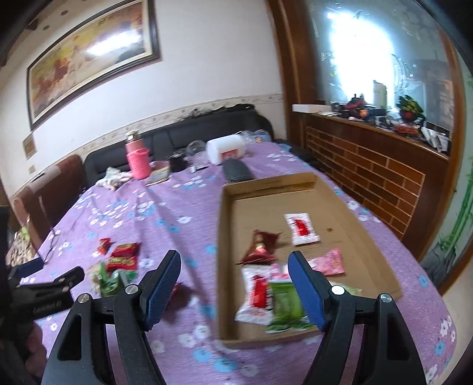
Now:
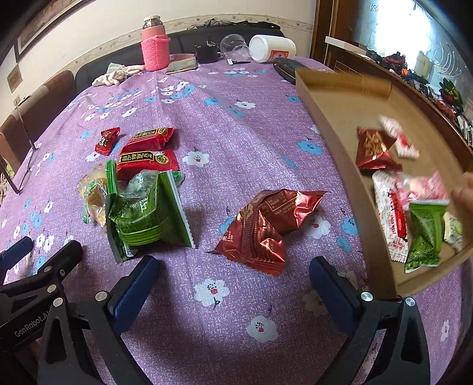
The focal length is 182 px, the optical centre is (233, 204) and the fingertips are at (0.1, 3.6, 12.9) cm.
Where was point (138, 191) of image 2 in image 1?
[114, 279]
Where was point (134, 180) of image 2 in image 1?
[114, 274]
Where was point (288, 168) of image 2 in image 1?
[186, 268]
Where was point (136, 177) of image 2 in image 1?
[115, 271]
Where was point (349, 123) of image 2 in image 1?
[253, 225]
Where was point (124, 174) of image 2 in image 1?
[111, 269]
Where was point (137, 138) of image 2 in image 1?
[118, 248]
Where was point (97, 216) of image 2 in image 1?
[96, 289]
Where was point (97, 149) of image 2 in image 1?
[98, 250]
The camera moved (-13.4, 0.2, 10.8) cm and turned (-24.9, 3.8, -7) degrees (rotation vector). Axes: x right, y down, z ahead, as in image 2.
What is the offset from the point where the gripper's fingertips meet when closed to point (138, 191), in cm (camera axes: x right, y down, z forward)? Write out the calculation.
In image 1: (114, 279)
Lens distortion: too large to triangulate
Depth by eye: about 11.5 cm
Right of the camera: about -6.7 cm
Down from the camera: about -0.9 cm
Offset = (right, down, depth) - fingertips = (-6.7, -0.9, 11.5) - (0.1, 3.6, 12.9) = (-6.8, -4.5, -1.4) cm
If I closed now, would that point be between the fingertips? no
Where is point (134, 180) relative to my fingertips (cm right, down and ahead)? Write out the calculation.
In image 1: (114, 274)
Lens distortion: too large to triangulate
Depth by eye: about 12.4 cm
Right of the camera: about -7.6 cm
Down from the camera: about -1.8 cm
Offset = (right, down, depth) - fingertips = (-7.6, -1.8, 12.4) - (0.1, 3.6, 12.9) = (-7.7, -5.4, -0.5) cm
If I closed now, would that point be between the fingertips? no
